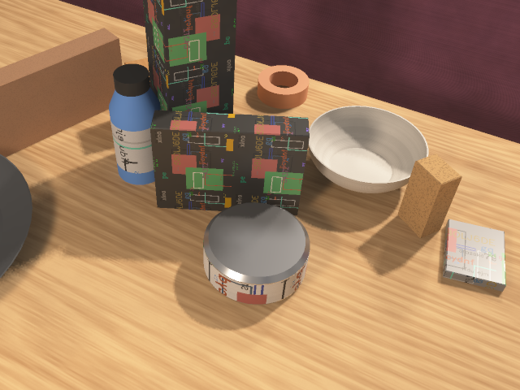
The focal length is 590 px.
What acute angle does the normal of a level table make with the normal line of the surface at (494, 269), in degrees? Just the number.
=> 0
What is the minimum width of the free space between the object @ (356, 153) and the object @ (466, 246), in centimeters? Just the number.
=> 4.5
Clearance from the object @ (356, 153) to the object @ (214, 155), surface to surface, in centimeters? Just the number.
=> 1.8
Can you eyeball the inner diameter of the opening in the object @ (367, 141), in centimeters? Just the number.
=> 10.7
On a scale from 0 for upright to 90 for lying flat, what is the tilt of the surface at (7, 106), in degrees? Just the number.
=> 0
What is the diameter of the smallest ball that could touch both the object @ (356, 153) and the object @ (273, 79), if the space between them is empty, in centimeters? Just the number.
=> 6.3
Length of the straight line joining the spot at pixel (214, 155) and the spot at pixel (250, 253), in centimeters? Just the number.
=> 8.8
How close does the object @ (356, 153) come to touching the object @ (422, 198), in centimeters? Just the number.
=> 0.6
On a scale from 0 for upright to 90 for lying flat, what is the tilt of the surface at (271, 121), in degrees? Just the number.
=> 90
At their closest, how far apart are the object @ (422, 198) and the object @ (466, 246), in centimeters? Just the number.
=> 0.5
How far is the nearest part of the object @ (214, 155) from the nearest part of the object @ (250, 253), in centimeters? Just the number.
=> 1.6
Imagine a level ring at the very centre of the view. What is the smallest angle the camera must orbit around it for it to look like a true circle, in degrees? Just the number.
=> 45
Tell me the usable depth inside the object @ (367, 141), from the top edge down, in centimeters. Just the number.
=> 3.3
